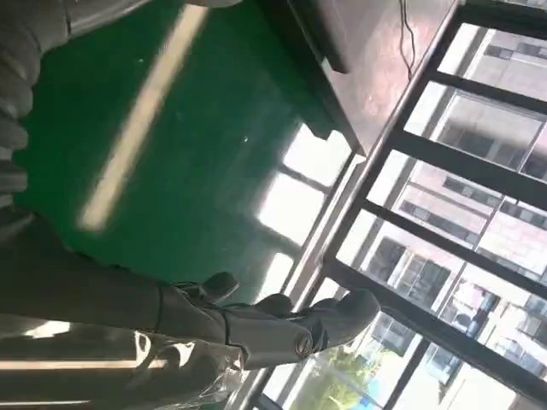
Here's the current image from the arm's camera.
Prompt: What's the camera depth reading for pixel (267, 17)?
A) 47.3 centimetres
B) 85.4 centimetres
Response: A

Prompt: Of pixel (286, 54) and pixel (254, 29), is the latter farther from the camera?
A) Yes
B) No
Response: B

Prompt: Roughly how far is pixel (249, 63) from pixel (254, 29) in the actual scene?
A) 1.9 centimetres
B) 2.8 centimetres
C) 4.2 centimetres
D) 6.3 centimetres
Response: C

